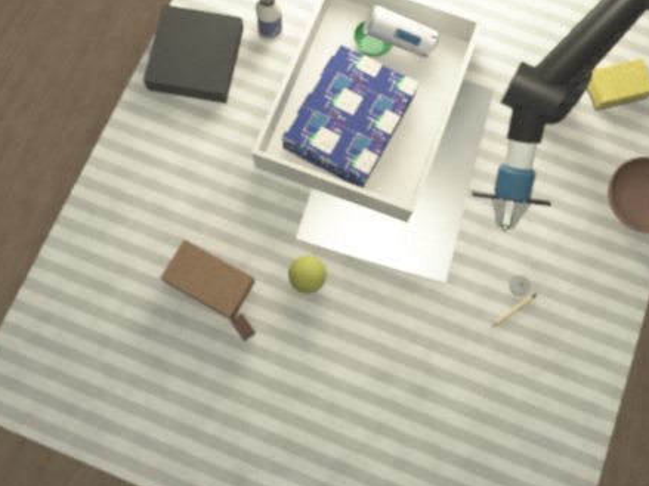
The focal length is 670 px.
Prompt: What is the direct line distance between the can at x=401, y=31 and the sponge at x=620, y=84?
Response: It comes to 0.43 m.

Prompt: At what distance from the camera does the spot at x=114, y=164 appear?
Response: It's roughly 1.24 m from the lens.

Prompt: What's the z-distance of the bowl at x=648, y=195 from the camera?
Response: About 1.24 m from the camera.

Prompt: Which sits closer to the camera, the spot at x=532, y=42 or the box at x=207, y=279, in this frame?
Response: The box at x=207, y=279 is the nearer one.

